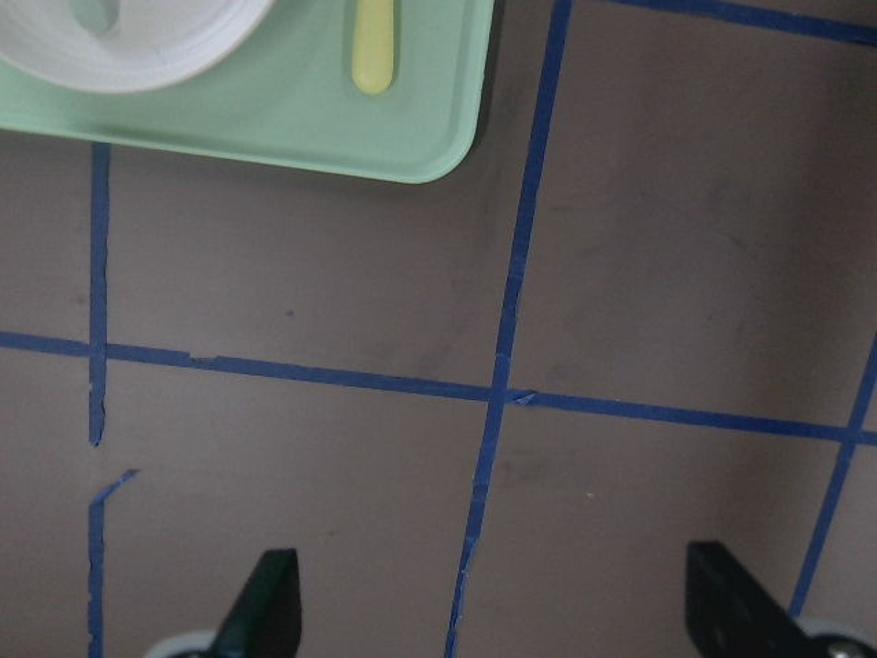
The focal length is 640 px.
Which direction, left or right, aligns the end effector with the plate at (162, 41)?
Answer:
left
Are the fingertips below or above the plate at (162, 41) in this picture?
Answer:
below
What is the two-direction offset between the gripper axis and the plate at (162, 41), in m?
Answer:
0.16 left, 0.19 up
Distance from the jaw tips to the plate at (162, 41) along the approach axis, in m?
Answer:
0.19
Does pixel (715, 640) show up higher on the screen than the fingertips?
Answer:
no
